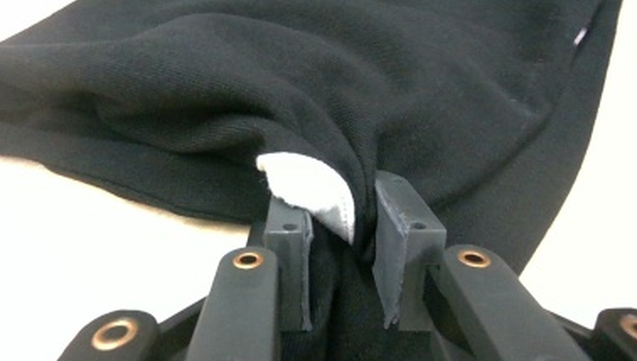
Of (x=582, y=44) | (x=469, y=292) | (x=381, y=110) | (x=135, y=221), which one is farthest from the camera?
(x=582, y=44)

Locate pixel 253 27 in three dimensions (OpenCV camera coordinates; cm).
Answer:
(-2.7, -6.3, 15.0)

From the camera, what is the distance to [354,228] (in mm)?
99

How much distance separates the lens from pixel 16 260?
124 millimetres

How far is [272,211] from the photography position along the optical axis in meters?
0.09

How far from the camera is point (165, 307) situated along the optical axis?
0.10 m

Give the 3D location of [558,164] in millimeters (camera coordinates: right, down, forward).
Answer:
(95, -6, 147)

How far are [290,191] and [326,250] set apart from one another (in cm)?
1.8

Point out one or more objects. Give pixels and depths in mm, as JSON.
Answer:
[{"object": "small white label", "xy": [309, 193], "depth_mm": 94}, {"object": "black cloth", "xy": [305, 81], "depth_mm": 140}]

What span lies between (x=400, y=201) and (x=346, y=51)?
0.335ft

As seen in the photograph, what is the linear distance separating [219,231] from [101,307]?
0.05 metres

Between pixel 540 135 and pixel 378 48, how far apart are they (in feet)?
0.27

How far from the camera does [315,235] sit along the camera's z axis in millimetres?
96

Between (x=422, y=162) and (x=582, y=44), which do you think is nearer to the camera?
(x=422, y=162)

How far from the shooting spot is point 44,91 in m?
0.12

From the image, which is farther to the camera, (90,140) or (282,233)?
(90,140)

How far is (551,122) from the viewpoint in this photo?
0.545ft

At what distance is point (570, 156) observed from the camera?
151mm
